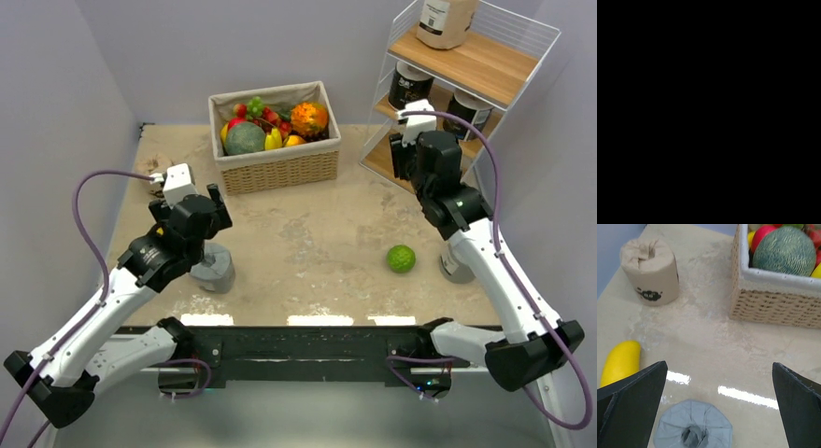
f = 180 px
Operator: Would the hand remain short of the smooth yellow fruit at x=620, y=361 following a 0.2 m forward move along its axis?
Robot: No.
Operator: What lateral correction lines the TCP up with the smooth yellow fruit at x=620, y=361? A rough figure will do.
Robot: Left by 0.19 m.
